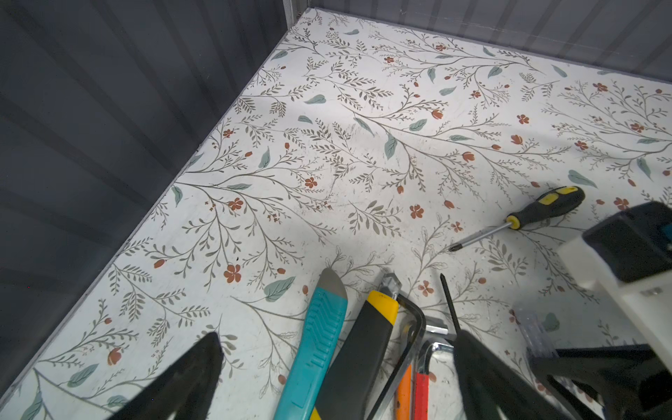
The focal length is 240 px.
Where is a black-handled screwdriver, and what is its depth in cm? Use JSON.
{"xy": [561, 200], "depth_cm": 24.8}
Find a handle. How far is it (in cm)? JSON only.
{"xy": [353, 371], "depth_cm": 19.3}
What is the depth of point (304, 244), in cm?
25.6
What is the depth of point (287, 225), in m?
0.265
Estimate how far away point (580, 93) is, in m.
0.347
